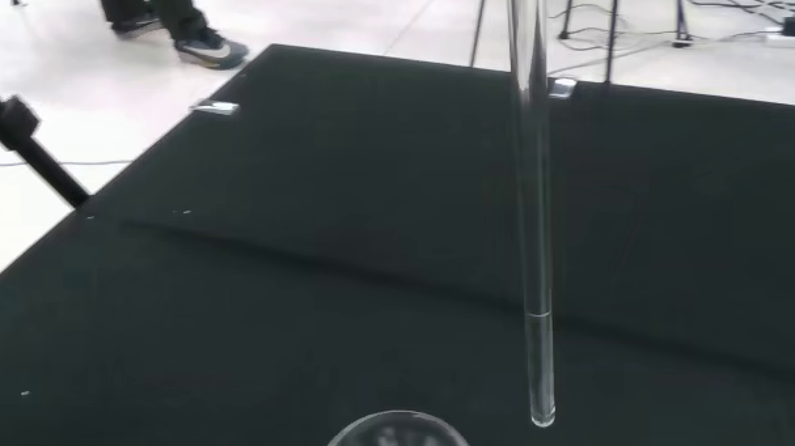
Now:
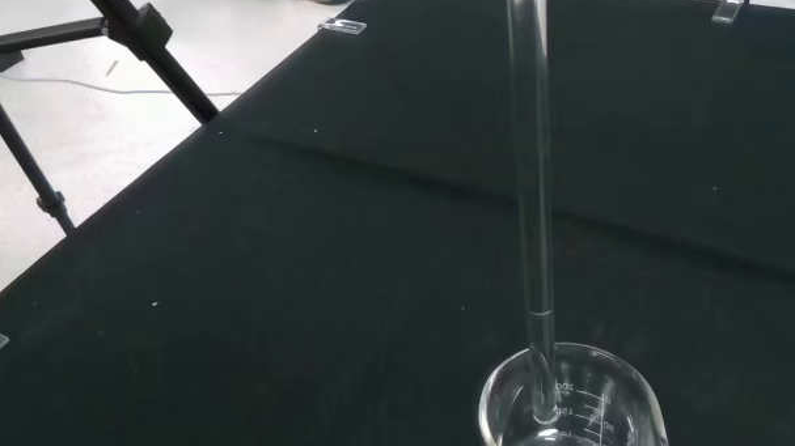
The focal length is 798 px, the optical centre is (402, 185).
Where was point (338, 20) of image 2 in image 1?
[210, 101]
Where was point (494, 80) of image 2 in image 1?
[357, 157]
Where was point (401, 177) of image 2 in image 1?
[268, 254]
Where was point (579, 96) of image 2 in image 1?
[433, 170]
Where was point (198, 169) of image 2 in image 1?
[67, 256]
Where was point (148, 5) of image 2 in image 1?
[14, 98]
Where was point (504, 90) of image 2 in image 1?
[366, 167]
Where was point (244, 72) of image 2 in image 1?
[130, 140]
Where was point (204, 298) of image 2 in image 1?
[71, 387]
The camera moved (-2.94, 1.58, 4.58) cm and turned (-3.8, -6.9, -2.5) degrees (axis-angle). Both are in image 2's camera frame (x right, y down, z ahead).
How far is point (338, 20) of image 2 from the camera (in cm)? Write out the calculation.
Same point in image 1: (210, 101)
Lens distortion: small
With the camera's turn undone = (210, 101) rotated by (3.8, 6.9, 2.5) degrees = (313, 43)
Parallax in x = 313 − 338 = -25 px
Pixels from centre = 313 − 402 = -89 px
Depth = (focal length × move right − pixels from centre × move ahead) ÷ parallax = (798 × (-2.94) − (-89) × 4.58) ÷ (-25) = (-2346.12 − (-407.62)) ÷ (-25) = -1938.5 ÷ (-25) = 77.5 cm
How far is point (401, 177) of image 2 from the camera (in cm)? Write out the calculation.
Same point in image 1: (268, 254)
Lens distortion: small
With the camera's turn undone = (268, 254) rotated by (3.8, 6.9, 2.5) degrees = (364, 197)
Parallax in x = 364 − 401 = -37 px
Pixels from centre = 364 − 402 = -38 px
Depth = (focal length × move right − pixels from centre × move ahead) ÷ parallax = (798 × (-2.94) − (-38) × 4.58) ÷ (-37) = (-2346.12 − (-174.04)) ÷ (-37) = -2172.08 ÷ (-37) = 58.7 cm
